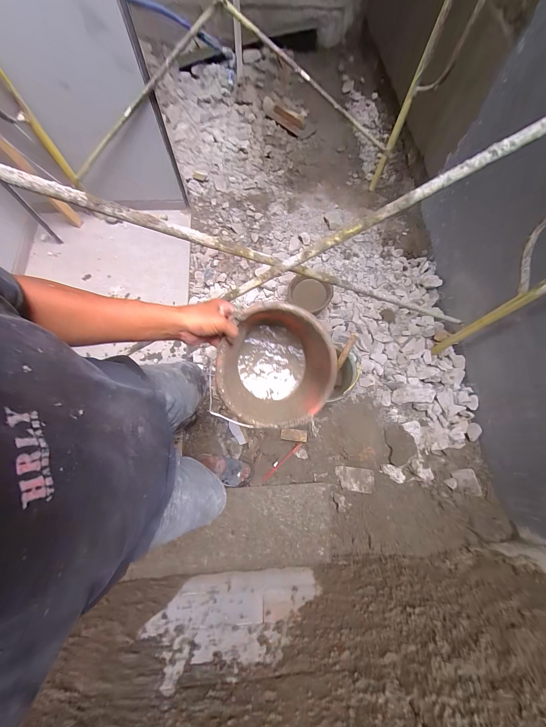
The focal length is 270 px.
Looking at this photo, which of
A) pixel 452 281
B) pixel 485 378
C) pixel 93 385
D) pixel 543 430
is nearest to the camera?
pixel 93 385

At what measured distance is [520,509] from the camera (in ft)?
3.914

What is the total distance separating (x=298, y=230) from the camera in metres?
1.794

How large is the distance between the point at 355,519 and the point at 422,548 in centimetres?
29.8

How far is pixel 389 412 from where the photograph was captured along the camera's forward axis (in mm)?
1408

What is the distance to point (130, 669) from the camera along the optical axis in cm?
63.7

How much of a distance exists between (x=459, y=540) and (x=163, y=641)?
1.248m

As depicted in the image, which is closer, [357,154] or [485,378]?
[485,378]

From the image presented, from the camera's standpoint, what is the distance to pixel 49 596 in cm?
19.2

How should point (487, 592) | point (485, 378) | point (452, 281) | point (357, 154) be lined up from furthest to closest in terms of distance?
point (357, 154), point (452, 281), point (485, 378), point (487, 592)

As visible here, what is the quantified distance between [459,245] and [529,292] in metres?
0.919

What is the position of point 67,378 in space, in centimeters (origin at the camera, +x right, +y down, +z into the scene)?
(-19.9, 1.5, 25.9)

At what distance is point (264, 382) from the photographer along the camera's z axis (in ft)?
2.081

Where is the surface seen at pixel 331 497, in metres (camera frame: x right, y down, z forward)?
(0.279, 0.642, 1.273)

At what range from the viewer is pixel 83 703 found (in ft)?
1.833

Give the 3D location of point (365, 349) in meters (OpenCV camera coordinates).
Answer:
(0.521, -0.078, 1.507)

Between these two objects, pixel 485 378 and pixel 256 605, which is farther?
pixel 485 378

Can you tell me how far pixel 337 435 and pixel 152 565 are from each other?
3.217 feet

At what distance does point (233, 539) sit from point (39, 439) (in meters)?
1.200

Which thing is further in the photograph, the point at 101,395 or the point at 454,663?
the point at 454,663

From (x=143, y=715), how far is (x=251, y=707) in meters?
0.213

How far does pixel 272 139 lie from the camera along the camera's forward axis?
2.178 m

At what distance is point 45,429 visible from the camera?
0.725 feet
